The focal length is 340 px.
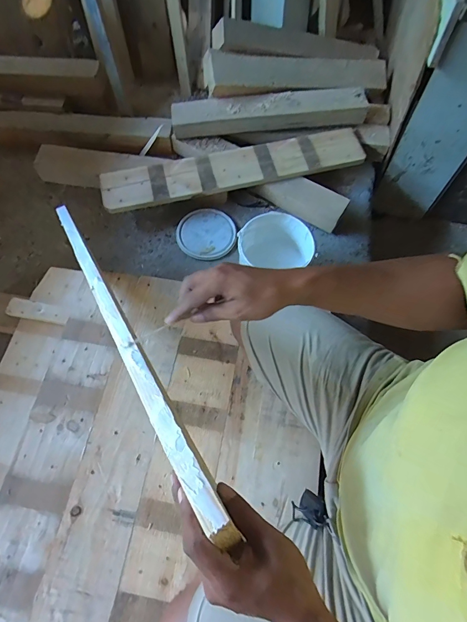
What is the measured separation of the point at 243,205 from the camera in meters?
1.13

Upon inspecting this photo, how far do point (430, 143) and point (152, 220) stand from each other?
3.099 ft

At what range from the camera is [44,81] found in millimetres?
1195

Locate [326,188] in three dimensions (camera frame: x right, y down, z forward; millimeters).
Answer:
(280, -369, 1039)

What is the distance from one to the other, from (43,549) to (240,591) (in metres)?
0.54

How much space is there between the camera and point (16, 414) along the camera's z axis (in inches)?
29.59

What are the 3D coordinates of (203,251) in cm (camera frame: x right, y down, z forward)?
(-9.1, -17.8, 103.5)

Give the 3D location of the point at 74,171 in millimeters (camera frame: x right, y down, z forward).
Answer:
(-519, -454, 1121)

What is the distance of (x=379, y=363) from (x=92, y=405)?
56.9 centimetres

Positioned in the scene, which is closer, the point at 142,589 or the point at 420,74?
the point at 142,589

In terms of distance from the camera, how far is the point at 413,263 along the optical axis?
39.6cm

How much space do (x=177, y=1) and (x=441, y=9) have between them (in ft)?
2.63

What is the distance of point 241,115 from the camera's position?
1.10 m

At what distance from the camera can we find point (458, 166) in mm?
1223

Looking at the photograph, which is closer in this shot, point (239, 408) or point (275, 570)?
point (275, 570)

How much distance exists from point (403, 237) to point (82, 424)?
1.42m

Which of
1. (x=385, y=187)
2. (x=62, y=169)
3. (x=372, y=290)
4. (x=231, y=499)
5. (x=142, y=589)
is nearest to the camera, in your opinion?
(x=231, y=499)

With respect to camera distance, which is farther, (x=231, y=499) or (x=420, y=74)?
(x=420, y=74)

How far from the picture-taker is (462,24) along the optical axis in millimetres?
825

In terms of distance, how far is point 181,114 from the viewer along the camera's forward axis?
110.4cm

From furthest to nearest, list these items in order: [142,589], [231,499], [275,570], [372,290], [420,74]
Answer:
[420,74] > [142,589] > [372,290] > [231,499] > [275,570]

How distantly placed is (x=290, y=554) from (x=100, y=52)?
4.739 ft

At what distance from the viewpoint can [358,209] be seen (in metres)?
1.16
